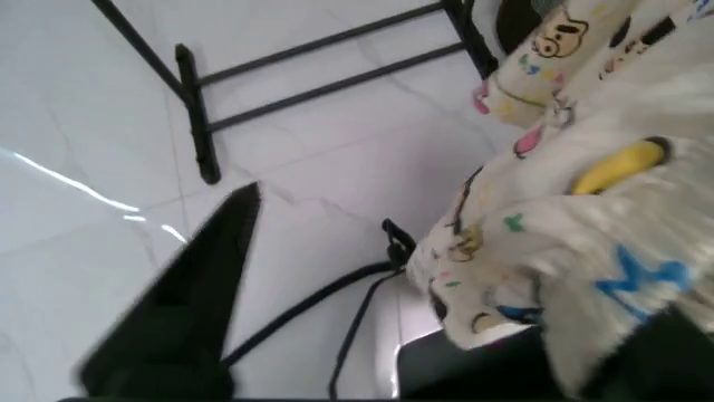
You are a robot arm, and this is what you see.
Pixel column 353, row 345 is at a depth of 0.478 m.
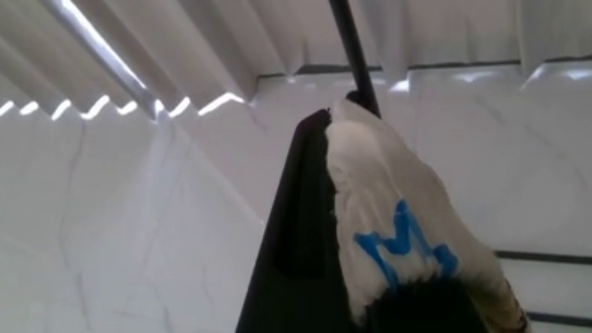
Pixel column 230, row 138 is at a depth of 1.711 m.
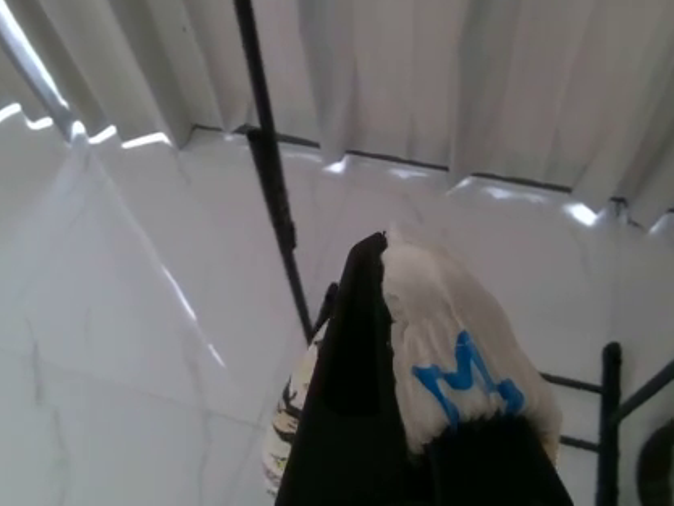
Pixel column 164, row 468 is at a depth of 1.205 m.
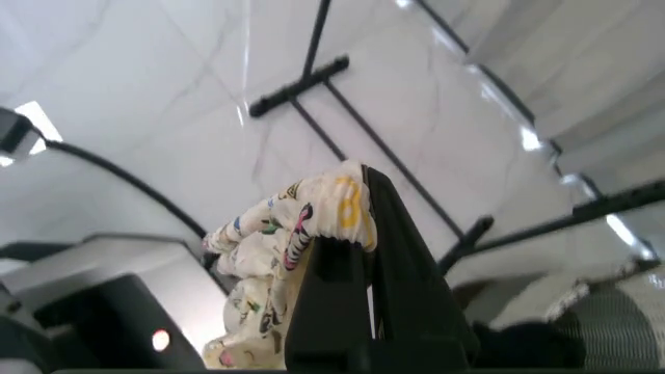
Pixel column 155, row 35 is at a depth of 1.039 m.
